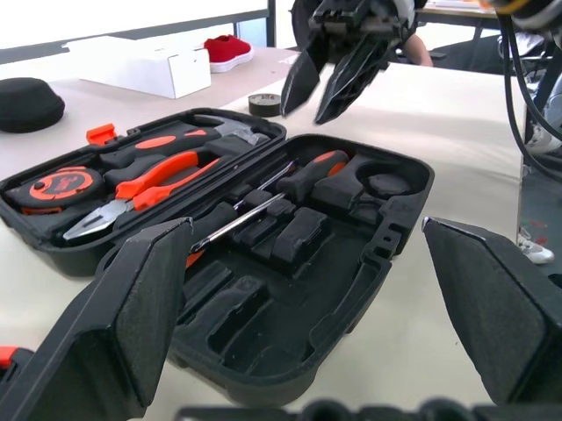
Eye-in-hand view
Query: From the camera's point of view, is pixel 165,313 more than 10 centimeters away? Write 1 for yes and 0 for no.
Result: 0
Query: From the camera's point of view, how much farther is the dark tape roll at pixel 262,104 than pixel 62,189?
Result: The distance from the camera to the dark tape roll at pixel 262,104 exceeds that to pixel 62,189 by 21 centimeters.
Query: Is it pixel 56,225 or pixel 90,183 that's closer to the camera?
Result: Measured from the camera, the closer of pixel 56,225 and pixel 90,183 is pixel 56,225.
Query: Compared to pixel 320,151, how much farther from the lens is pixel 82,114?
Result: The camera's distance to pixel 82,114 is greater than its distance to pixel 320,151 by 15 centimeters.
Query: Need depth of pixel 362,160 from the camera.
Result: From the lens, pixel 362,160 is about 31 centimeters away.
